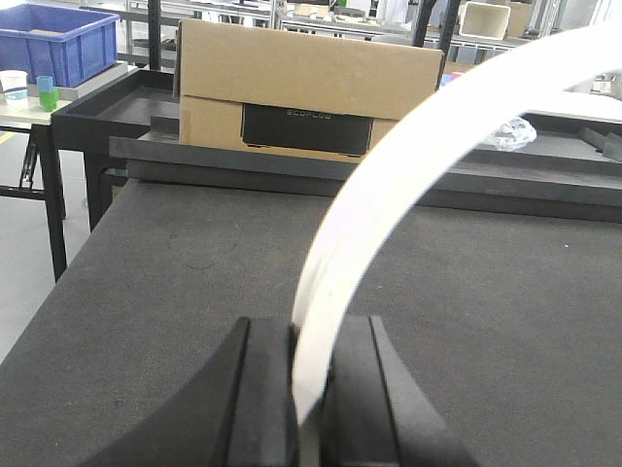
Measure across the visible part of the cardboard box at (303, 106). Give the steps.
Real size: about 21.9 cm
Edges: (298, 156), (312, 35)
Apparent size = sqrt((312 - 298)^2 + (156 - 35)^2) = 122 px
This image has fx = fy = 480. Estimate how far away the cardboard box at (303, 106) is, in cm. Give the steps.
Depth = focal length * real size / apparent size = 480 * 21.9 / 122 = 86.2 cm
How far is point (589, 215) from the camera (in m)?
0.97
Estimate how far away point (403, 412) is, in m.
0.08
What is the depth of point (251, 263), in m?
0.70
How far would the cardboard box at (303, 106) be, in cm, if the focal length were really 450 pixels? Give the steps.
Depth = focal length * real size / apparent size = 450 * 21.9 / 122 = 80.8 cm
